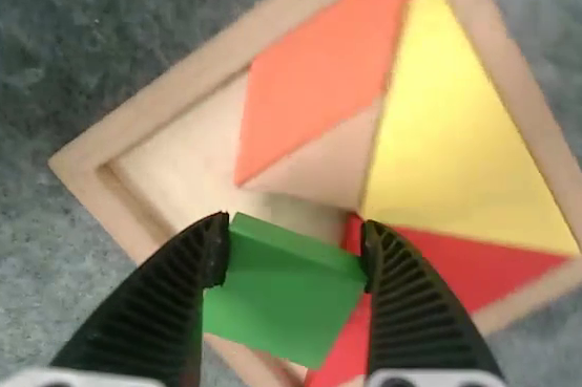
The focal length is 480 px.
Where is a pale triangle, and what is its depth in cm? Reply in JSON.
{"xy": [326, 171], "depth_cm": 13.4}
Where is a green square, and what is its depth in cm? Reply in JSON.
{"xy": [286, 298], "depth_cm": 12.4}
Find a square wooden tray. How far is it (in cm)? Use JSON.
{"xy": [151, 167], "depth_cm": 13.9}
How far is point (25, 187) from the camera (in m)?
0.143
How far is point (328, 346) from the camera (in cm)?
13.0
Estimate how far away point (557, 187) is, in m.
0.136
